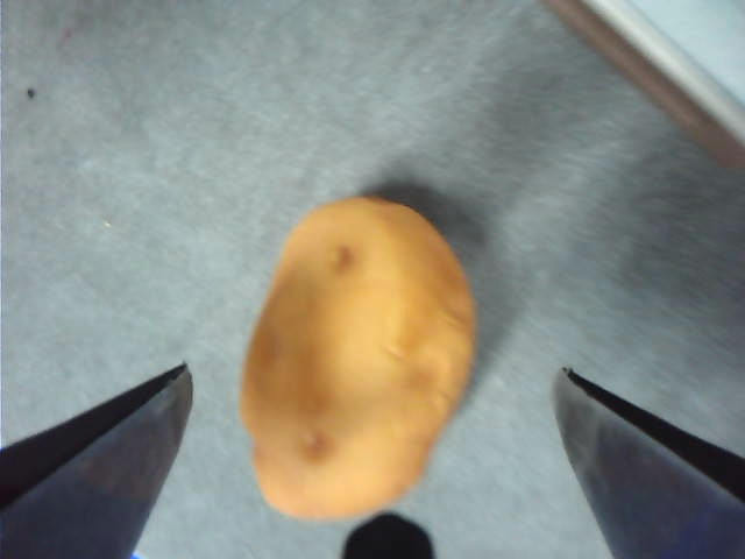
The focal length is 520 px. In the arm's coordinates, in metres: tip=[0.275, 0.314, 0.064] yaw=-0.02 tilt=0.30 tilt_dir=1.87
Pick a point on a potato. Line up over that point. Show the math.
Potato: pixel (362, 351)
Where the gripper would land: (381, 379)
Gap right in the image ~ -0.004 m
Gap up in the image ~ 0.008 m
Image right, in the arm's axes = (cos(yaw), sin(yaw)) = (cos(-0.02), sin(-0.02)) = (1.000, -0.020)
Image up, in the arm's axes = (-sin(yaw), cos(yaw)) = (0.020, 1.000)
Move = gap right * image right + gap up * image up = -0.004 * (1.000, -0.020) + 0.008 * (0.020, 1.000) = (-0.004, 0.008) m
Target = tip + move = (0.275, 0.314) + (-0.004, 0.008) = (0.271, 0.322) m
Distance to move = sqrt((-0.004)**2 + 0.008**2) = 0.009 m
Lined up before moving (within 0.02 m)? 0.009 < 0.02, so yes
